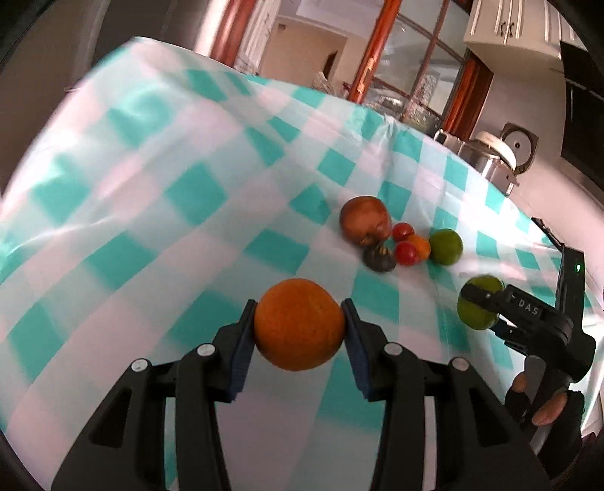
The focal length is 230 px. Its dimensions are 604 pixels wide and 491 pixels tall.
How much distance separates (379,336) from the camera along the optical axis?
8.9 cm

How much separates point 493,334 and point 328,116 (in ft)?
1.497

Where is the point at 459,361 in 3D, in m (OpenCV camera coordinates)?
(0.059, 0.041, 0.064)

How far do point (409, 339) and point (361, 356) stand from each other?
0.148 meters

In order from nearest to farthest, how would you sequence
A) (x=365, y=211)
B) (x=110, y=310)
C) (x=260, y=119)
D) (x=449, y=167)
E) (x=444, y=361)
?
(x=110, y=310), (x=444, y=361), (x=365, y=211), (x=260, y=119), (x=449, y=167)

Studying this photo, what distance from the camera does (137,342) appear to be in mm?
120

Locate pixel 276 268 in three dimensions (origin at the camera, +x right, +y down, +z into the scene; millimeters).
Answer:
(-24, 18, 221)

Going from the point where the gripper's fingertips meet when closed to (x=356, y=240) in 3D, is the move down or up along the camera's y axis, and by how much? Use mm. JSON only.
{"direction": "up", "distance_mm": 46}

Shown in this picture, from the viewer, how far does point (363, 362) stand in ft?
0.259

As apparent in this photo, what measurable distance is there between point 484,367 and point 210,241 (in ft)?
1.130

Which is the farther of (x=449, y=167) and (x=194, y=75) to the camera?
(x=449, y=167)

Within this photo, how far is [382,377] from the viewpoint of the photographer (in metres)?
0.069

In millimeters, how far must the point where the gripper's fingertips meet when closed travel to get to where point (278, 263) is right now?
103

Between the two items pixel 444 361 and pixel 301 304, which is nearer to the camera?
pixel 301 304

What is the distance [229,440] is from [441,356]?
207 millimetres

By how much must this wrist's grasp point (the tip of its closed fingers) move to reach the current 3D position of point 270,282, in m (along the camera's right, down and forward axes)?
(-0.028, -0.005, 0.074)

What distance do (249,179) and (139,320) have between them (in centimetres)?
19.5

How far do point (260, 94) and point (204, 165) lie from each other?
24.4cm

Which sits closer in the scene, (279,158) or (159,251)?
(159,251)

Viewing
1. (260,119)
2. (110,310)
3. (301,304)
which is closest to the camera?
(301,304)

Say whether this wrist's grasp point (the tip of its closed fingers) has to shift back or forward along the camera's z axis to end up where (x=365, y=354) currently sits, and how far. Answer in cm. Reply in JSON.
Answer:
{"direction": "back", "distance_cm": 5.1}

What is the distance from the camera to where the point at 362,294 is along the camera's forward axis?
9.07 inches

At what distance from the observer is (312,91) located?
14.26 inches

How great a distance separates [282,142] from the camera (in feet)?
1.046

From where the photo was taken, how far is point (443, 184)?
363 millimetres

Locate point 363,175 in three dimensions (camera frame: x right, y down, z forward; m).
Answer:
(0.110, -0.131, 0.388)

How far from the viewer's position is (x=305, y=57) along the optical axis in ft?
10.051
